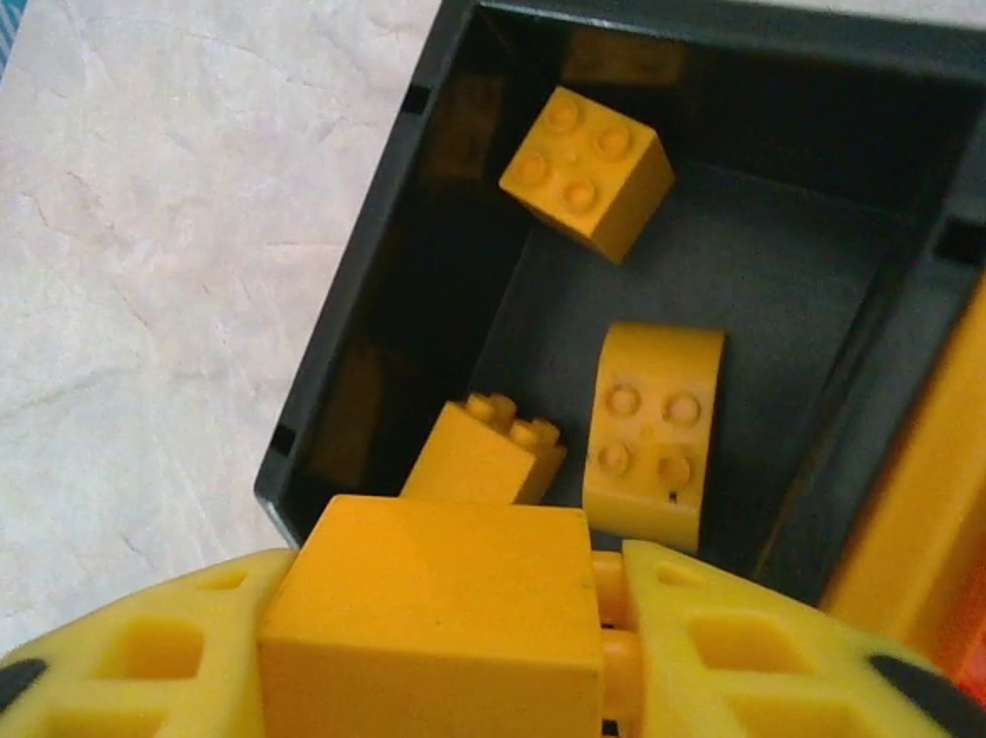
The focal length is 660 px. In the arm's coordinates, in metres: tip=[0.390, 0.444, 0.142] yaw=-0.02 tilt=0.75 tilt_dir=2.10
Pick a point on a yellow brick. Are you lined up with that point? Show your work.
Yellow brick: at (413, 646)
Going straight down, the gripper lands at: (450, 585)
Offset right in the image ≈ 0.008 m (measured parallel to the ground, though from here the point appears left of the landing spot)
Offset up in the image ≈ -0.001 m
Image right, in the arm's axes = (cos(yaw), sin(yaw)) = (cos(-0.02), sin(-0.02)) = (1.000, -0.020)
Image up, in the arm's axes = (-sin(yaw), cos(yaw)) = (0.020, 1.000)
Move = offset right * image right + offset up * image up = 0.008 * (1.000, -0.020) + (-0.001) * (0.020, 1.000) = (0.008, -0.001) m
New position = tip + move = (0.390, 0.444) + (0.008, -0.001) = (0.398, 0.443) m
Distance to move = sqrt(0.008^2 + (-0.001)^2) = 0.008 m
Lined up (within 0.02 m)? 0.008 < 0.02, so yes
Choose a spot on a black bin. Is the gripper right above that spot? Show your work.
Black bin: at (350, 352)
Going straight down, the gripper lands at: (450, 585)
Offset right in the image ≈ -0.051 m
Offset up in the image ≈ 0.043 m
Image right, in the arm's axes = (cos(yaw), sin(yaw)) = (cos(-0.02), sin(-0.02)) = (1.000, -0.020)
Image up, in the arm's axes = (-sin(yaw), cos(yaw)) = (0.020, 1.000)
Move = offset right * image right + offset up * image up = -0.051 * (1.000, -0.020) + 0.043 * (0.020, 1.000) = (-0.050, 0.044) m
New position = tip + move = (0.390, 0.444) + (-0.050, 0.044) = (0.340, 0.488) m
Distance to move = sqrt((-0.050)^2 + 0.044^2) = 0.067 m
Lined up (within 0.02 m)? 0.067 >= 0.02, so no
